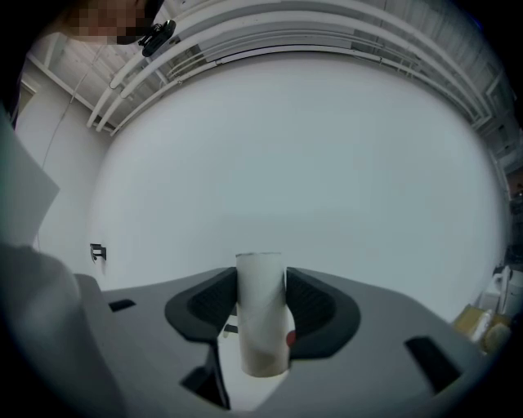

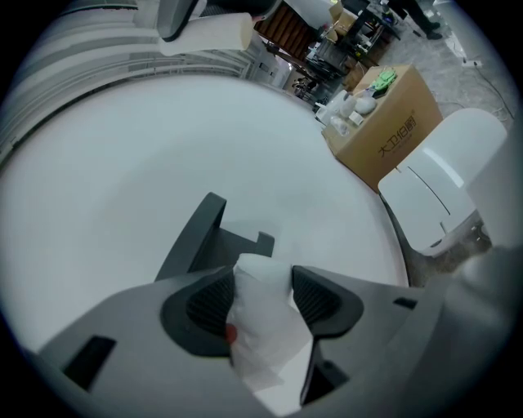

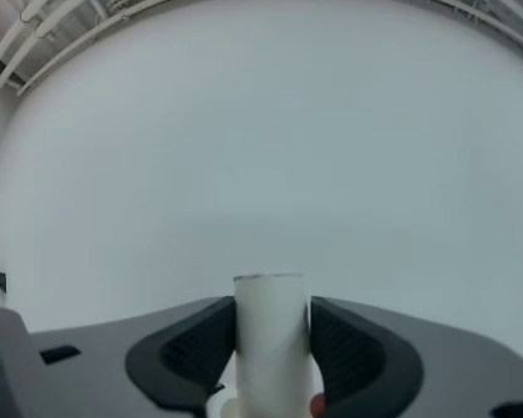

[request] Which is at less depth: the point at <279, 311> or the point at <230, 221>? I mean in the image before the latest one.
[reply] The point at <279, 311>
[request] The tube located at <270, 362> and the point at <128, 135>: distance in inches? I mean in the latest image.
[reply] 22.5 in
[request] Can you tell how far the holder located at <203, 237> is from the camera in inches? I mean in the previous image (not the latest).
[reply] 3.8 in
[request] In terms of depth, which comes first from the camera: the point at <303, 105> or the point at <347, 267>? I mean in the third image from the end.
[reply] The point at <347, 267>
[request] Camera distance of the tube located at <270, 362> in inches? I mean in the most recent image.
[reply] 3.4 in
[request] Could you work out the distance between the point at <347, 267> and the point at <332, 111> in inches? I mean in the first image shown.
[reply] 21.5 in
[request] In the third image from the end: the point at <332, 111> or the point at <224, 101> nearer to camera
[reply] The point at <332, 111>
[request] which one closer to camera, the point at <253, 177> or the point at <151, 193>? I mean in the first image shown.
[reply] The point at <253, 177>
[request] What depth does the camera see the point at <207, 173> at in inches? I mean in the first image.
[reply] 15.7 in
